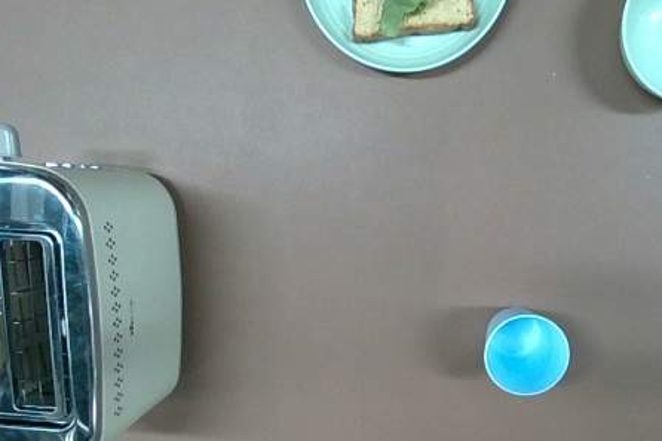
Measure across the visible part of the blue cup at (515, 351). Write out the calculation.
Physical span ≈ 7.9 cm
Edges: (484, 351), (569, 351)
Span in pixels = 569 - 484 = 85 px
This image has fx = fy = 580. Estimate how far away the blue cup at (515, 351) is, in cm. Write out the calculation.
Distance = focal length × physical span / span in pixels = 580 × 7.9 / 85 = 53.9 cm
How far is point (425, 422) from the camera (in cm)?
63.5
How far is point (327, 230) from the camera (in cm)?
60.0
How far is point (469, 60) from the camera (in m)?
0.558
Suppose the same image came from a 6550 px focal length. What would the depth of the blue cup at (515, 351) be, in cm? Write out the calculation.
Distance = focal length × physical span / span in pixels = 6550 × 7.9 / 85 = 608.8 cm
